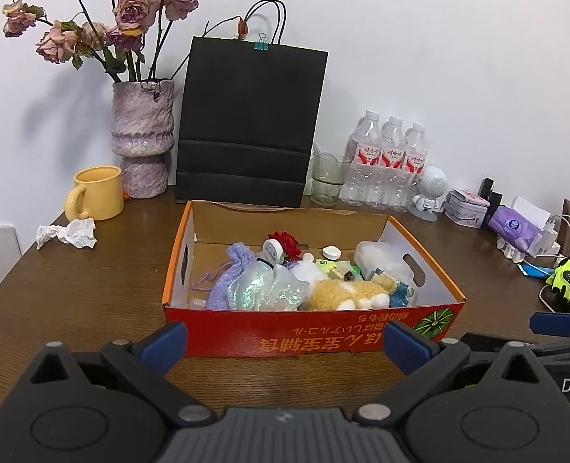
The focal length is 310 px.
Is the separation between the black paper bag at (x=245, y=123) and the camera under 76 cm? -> yep
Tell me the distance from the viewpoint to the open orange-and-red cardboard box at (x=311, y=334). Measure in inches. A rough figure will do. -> 11 in
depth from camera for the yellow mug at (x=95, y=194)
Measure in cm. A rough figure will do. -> 46 cm
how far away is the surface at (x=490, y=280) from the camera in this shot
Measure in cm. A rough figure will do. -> 51 cm
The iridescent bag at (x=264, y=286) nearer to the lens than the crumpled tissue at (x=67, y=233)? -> yep
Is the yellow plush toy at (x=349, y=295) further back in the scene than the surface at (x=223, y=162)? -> nope
